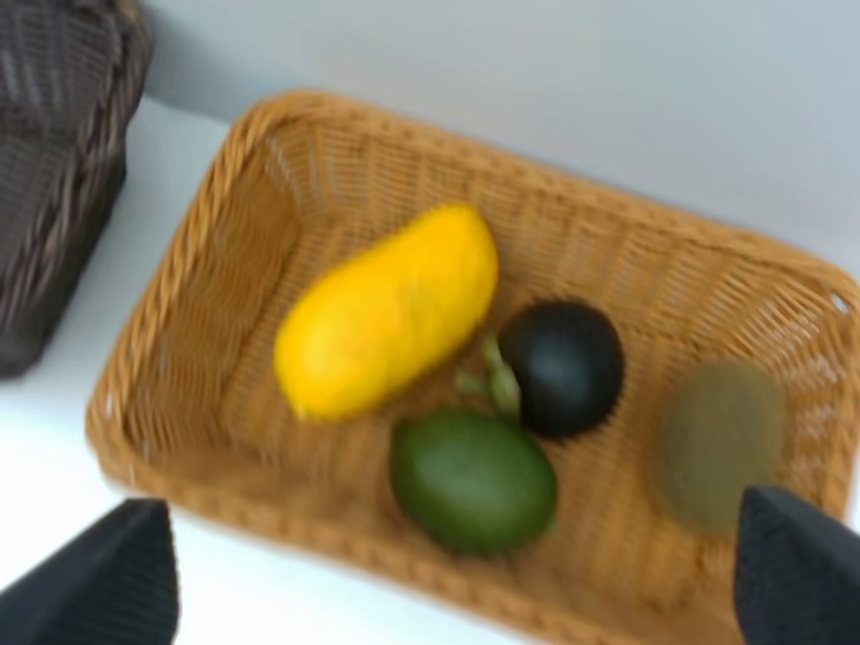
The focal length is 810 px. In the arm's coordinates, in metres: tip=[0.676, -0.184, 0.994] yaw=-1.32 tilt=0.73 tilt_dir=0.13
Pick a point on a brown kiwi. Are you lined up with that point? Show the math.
Brown kiwi: at (723, 422)
Going straight down, the gripper lands at: (387, 580)
Offset right in the image: about 0.154 m
Offset up in the image: about 0.069 m
Image right, in the arm's axes = (cos(yaw), sin(yaw)) = (cos(-1.32), sin(-1.32)) = (0.248, -0.969)
Image up, in the arm's axes = (-sin(yaw), cos(yaw)) = (0.969, 0.248)
Move = offset right * image right + offset up * image up = 0.154 * (0.248, -0.969) + 0.069 * (0.969, 0.248) = (0.105, -0.132) m
Target = tip + move = (0.676, -0.184) + (0.105, -0.132) = (0.781, -0.316) m
Length of the move = sqrt(0.105^2 + (-0.132)^2) = 0.169 m
Lined up (within 0.02 m)? 0.169 >= 0.02, so no
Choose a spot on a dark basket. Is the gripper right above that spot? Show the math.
Dark basket: at (75, 57)
Going straight down, the gripper lands at: (387, 580)
Offset right in the image: about -0.151 m
Offset up in the image: about 0.242 m
Image right, in the arm's axes = (cos(yaw), sin(yaw)) = (cos(-1.32), sin(-1.32)) = (0.248, -0.969)
Image up, in the arm's axes = (-sin(yaw), cos(yaw)) = (0.969, 0.248)
Move = offset right * image right + offset up * image up = -0.151 * (0.248, -0.969) + 0.242 * (0.969, 0.248) = (0.197, 0.206) m
Target = tip + move = (0.676, -0.184) + (0.197, 0.206) = (0.873, 0.022) m
Length of the move = sqrt(0.197^2 + 0.206^2) = 0.285 m
Lined up (within 0.02 m)? 0.285 >= 0.02, so no
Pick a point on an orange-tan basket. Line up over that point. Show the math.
Orange-tan basket: at (317, 174)
Going straight down, the gripper lands at: (387, 580)
Offset right in the image: about -0.036 m
Offset up in the image: about 0.203 m
Image right, in the arm's axes = (cos(yaw), sin(yaw)) = (cos(-1.32), sin(-1.32)) = (0.248, -0.969)
Image up, in the arm's axes = (-sin(yaw), cos(yaw)) = (0.969, 0.248)
Move = offset right * image right + offset up * image up = -0.036 * (0.248, -0.969) + 0.203 * (0.969, 0.248) = (0.188, 0.085) m
Target = tip + move = (0.676, -0.184) + (0.188, 0.085) = (0.864, -0.099) m
Length of the move = sqrt(0.188^2 + 0.085^2) = 0.206 m
Lined up already (within 0.02 m)? 0.206 >= 0.02, so no
